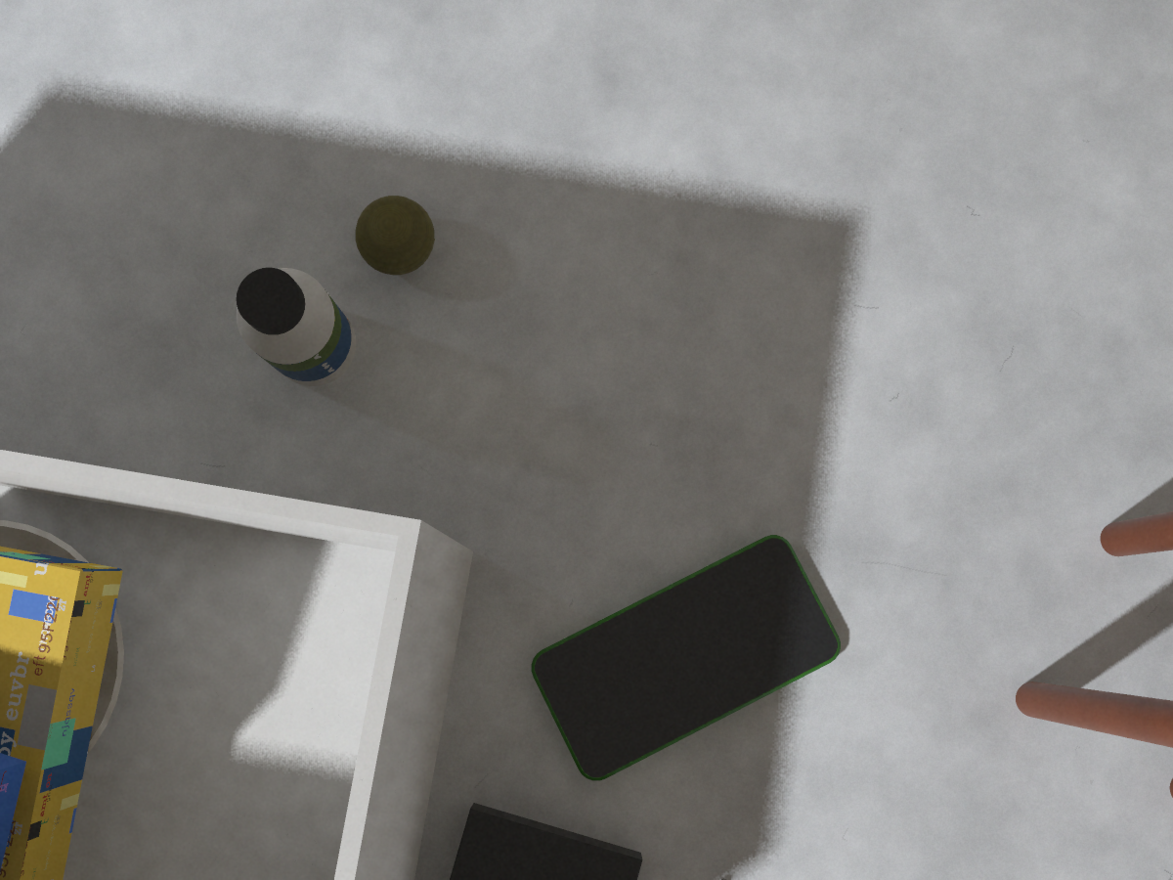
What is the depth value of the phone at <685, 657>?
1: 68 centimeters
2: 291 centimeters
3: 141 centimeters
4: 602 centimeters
1

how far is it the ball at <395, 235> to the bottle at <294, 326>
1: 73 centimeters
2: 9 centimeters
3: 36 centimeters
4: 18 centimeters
2

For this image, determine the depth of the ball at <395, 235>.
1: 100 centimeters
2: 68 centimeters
2

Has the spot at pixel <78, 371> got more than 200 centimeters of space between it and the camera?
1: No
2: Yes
1

